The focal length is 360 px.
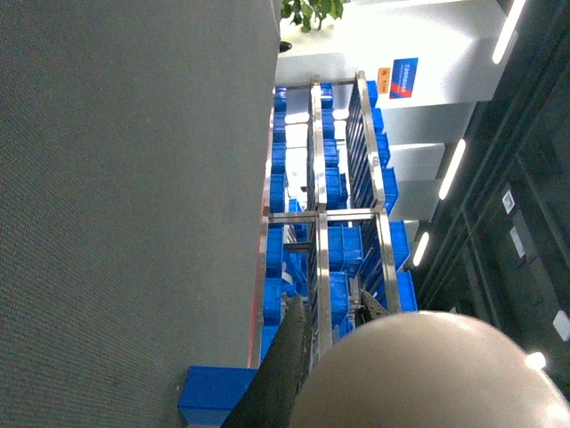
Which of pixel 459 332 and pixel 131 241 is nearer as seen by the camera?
pixel 459 332

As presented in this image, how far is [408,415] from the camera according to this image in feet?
0.210

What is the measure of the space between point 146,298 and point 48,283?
116 millimetres

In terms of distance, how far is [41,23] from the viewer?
0.201m

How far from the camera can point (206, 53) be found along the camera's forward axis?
19.41 inches

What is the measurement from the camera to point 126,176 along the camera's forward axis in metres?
0.286

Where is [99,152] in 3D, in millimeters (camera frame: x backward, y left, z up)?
(-250, 134, 49)

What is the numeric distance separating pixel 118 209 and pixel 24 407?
13.7 cm

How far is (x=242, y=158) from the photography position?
2.333 feet

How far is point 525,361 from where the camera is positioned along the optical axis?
2.88 inches

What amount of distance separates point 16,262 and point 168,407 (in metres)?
0.243

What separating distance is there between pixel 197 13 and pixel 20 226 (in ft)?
1.252

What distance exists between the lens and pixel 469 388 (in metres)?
0.066

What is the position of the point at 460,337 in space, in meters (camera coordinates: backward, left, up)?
(-0.075, -0.036, -0.024)

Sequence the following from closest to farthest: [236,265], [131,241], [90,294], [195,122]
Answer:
1. [90,294]
2. [131,241]
3. [195,122]
4. [236,265]

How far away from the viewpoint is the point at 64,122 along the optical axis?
8.57 inches

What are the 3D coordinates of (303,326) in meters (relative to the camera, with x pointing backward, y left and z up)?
(-0.095, -0.003, -0.028)

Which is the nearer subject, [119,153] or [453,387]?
[453,387]

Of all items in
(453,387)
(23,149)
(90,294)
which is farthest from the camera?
(90,294)

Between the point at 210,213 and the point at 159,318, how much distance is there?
7.58 inches

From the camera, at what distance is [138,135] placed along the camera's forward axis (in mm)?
305

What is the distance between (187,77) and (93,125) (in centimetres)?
20.5
